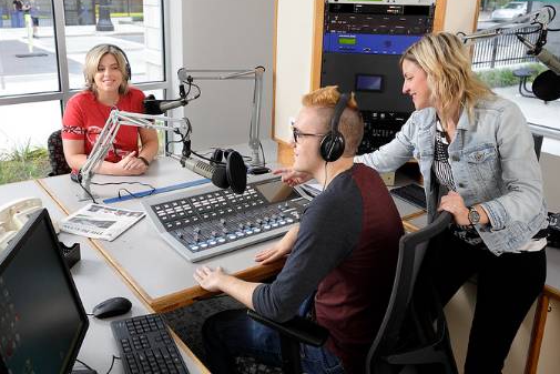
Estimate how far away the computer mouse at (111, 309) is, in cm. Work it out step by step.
Edge pixels: (91, 313), (132, 304)
Physical size across the view ≈ 10.8 cm
Size in pixels = √((132 - 91)² + (313 - 304)²) = 42 px
Focal length ≈ 530 px
Depth = focal length × physical size / size in pixels = 530 × 10.8 / 42 = 136.3 cm
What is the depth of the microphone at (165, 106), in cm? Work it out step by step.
Edge pixels: (143, 103), (187, 103)
Physical size across the view ≈ 16.1 cm
Size in pixels = 187 - 143 = 44 px
Depth = focal length × physical size / size in pixels = 530 × 16.1 / 44 = 193.9 cm
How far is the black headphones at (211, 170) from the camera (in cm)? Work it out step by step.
Edge pixels: (179, 159), (247, 182)
Physical size across the view ≈ 19.5 cm
Size in pixels = √((247 - 179)² + (182 - 159)²) = 72 px
Depth = focal length × physical size / size in pixels = 530 × 19.5 / 72 = 143.5 cm
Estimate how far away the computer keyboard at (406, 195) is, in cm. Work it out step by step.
Edge pixels: (391, 189), (426, 206)
Physical size across the view ≈ 17.0 cm
Size in pixels = √((426 - 391)² + (206 - 189)²) = 39 px
Depth = focal length × physical size / size in pixels = 530 × 17.0 / 39 = 231.0 cm
